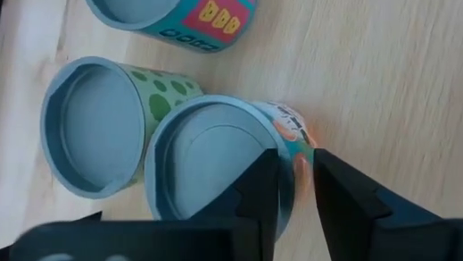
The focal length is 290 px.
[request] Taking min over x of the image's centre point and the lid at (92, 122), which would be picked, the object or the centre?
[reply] the object
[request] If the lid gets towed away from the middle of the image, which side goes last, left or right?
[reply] right
